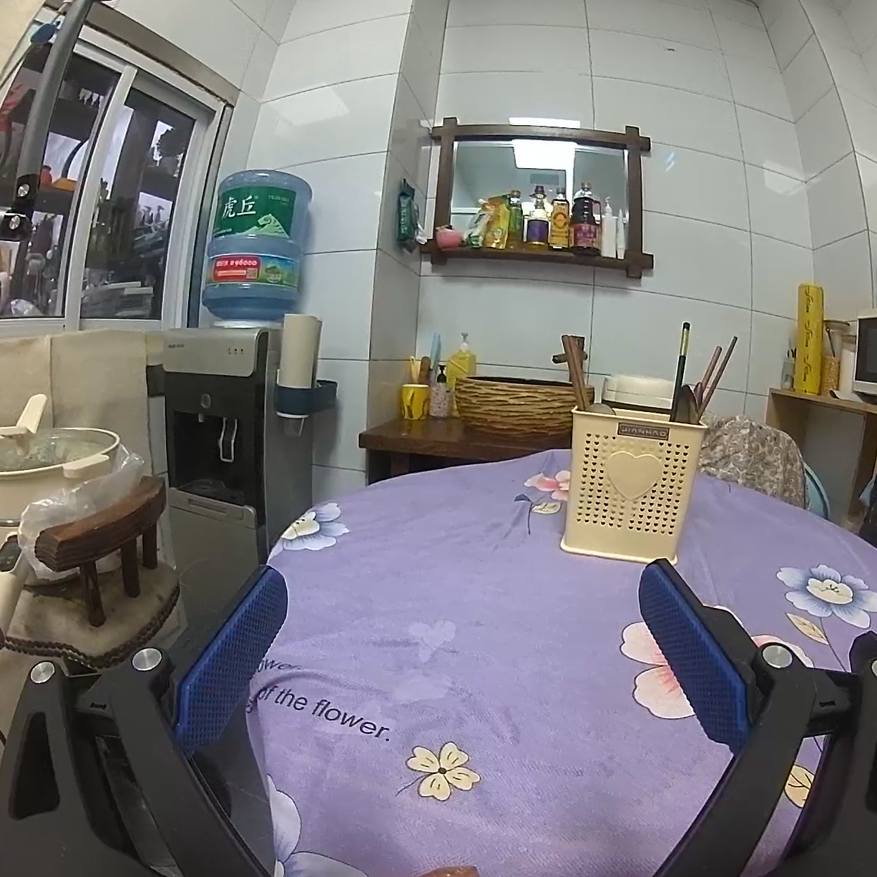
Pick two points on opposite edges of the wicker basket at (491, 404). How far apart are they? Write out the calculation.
Real size ≈ 13.7 cm
Edge pixels: (513, 435), (515, 378)
Apparent size = sqrt((515 - 513)^2 + (435 - 378)^2) = 57 px
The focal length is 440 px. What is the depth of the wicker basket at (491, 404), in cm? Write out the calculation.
Depth = focal length * real size / apparent size = 440 * 13.7 / 57 = 105.8 cm
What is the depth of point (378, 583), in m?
0.375
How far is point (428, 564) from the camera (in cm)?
42.1
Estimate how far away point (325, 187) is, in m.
1.055
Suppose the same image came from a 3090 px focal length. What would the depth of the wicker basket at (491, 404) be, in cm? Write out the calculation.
Depth = focal length * real size / apparent size = 3090 * 13.7 / 57 = 742.7 cm
